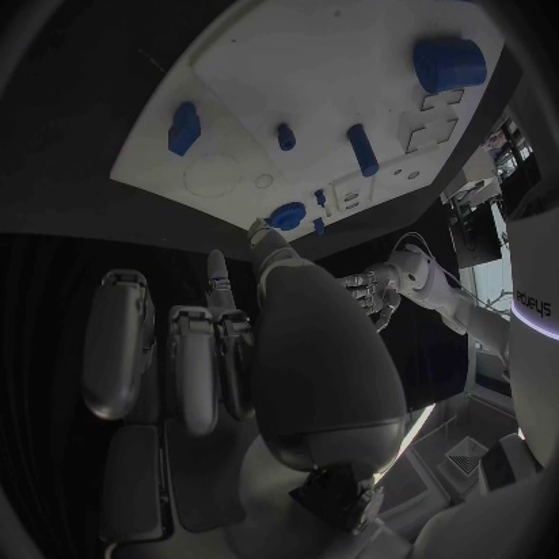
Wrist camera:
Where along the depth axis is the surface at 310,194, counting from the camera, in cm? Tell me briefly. Roughly 26.7cm from the viewpoint.
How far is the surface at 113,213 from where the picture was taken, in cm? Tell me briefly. I'd estimate 15.1cm.
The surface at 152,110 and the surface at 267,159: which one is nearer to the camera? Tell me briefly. The surface at 152,110, it seems.
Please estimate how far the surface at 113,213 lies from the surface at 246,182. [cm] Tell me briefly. I get 16.4cm.
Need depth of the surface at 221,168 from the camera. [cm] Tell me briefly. The depth is 16.4cm.
